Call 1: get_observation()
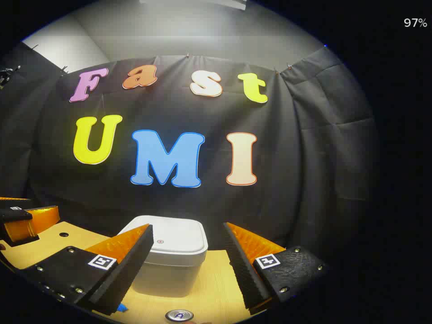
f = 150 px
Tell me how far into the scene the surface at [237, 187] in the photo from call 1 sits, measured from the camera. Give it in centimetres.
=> 71.4
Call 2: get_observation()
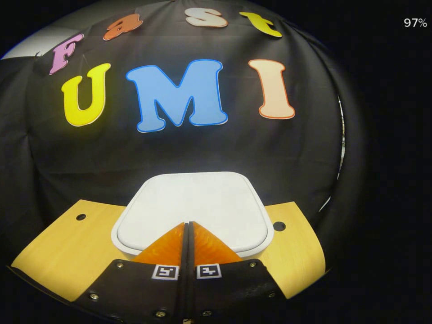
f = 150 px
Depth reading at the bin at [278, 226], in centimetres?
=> 45.4
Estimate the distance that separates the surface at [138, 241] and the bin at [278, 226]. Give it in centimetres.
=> 49.2
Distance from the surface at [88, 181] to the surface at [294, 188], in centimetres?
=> 101.6
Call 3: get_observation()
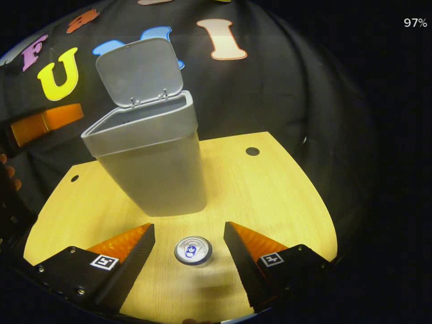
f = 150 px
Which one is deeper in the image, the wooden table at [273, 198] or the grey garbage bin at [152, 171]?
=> wooden table
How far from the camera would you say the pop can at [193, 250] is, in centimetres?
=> 16.7
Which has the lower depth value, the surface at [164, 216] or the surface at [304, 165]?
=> surface at [164, 216]
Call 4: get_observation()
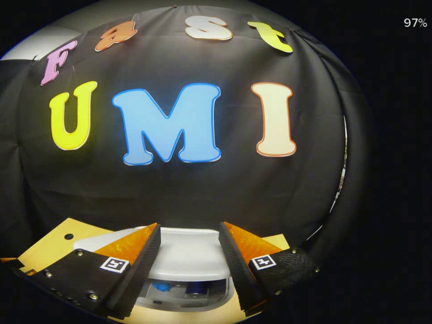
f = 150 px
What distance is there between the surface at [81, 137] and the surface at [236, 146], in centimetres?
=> 55.7
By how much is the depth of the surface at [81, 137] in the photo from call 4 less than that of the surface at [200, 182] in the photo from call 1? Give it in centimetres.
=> 33.3
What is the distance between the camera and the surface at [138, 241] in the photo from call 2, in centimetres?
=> 12.1
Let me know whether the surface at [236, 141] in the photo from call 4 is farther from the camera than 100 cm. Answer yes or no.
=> no
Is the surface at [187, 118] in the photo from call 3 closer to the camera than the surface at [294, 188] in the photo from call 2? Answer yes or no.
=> yes
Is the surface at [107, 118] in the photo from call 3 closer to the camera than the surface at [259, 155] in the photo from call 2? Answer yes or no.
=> yes
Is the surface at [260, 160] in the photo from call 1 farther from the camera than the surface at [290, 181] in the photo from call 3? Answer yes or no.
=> yes
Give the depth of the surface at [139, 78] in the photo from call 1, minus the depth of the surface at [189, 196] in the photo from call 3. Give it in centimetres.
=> 31.6
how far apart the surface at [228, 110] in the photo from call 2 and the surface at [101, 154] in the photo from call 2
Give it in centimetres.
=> 55.2
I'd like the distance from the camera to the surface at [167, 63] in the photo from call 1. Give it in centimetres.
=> 65.5
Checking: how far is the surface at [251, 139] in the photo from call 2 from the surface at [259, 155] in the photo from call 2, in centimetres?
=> 8.3
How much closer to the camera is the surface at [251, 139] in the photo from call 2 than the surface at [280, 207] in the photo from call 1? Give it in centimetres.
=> 17.2
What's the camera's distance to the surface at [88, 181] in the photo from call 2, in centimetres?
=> 49.9
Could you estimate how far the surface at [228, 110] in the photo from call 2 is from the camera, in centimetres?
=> 48.7
